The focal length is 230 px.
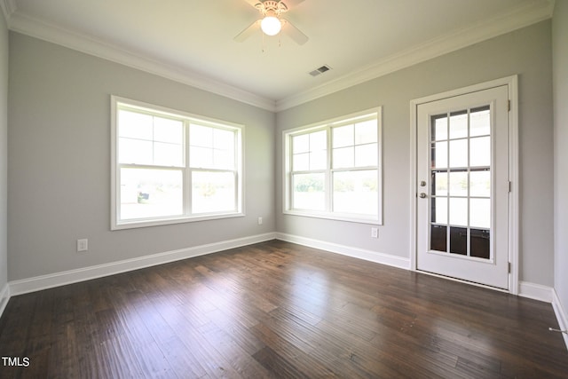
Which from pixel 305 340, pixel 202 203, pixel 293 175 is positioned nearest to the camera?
pixel 305 340

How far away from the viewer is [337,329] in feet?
5.50

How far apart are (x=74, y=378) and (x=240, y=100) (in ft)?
12.4

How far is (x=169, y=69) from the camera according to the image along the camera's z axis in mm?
3117

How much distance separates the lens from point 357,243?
336 cm

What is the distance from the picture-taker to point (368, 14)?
2180 mm

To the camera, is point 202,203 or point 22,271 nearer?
point 22,271

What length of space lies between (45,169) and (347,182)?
367 centimetres

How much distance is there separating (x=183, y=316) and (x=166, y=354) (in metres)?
0.44

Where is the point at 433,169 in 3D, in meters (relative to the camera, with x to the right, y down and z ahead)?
(1.76, -0.24, 2.68)

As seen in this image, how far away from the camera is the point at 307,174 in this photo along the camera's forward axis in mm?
4184

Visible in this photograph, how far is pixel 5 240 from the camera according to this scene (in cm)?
212

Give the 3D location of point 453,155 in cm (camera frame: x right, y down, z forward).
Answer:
(190, -38, 256)

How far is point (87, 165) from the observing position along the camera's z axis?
8.43ft

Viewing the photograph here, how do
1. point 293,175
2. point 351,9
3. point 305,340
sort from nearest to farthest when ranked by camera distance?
1. point 305,340
2. point 351,9
3. point 293,175

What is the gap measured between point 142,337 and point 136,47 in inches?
119

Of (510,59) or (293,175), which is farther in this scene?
(293,175)

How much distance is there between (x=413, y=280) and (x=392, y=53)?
2725 millimetres

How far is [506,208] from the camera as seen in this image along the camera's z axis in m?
2.25

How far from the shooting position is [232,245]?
12.8ft

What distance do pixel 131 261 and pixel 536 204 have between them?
4.38 metres

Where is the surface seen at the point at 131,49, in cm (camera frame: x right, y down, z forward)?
(-183, -168, 273)

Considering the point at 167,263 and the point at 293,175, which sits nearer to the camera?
the point at 167,263
